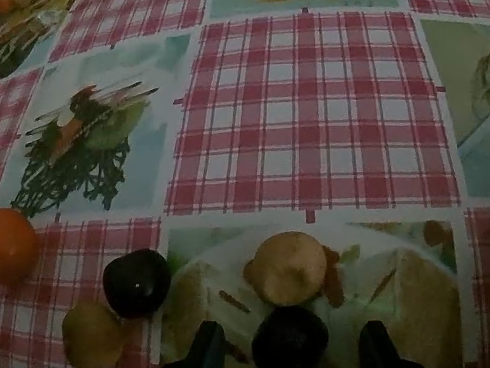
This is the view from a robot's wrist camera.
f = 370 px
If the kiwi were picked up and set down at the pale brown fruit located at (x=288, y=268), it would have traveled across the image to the right.
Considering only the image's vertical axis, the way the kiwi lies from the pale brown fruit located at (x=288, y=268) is down.
